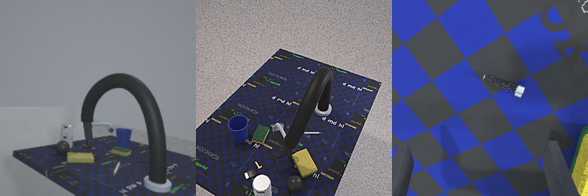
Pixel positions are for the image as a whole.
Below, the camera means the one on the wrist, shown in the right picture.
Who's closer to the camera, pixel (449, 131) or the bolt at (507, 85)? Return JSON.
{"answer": "bolt at (507, 85)"}
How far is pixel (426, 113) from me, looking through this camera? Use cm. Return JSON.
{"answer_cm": 15.6}
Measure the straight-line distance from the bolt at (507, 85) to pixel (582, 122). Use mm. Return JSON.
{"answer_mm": 46}
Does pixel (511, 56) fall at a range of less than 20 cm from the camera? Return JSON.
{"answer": true}
